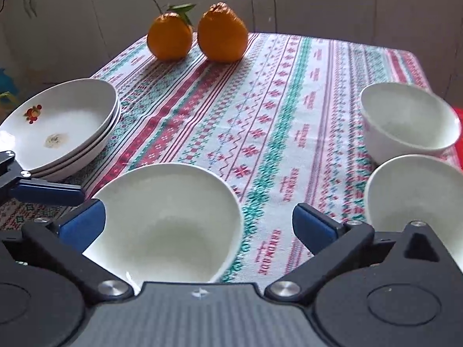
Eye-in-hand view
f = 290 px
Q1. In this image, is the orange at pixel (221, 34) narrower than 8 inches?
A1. Yes.

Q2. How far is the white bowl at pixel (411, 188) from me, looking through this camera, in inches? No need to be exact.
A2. About 7 inches.

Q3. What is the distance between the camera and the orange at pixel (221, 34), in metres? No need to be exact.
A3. About 0.42 metres.

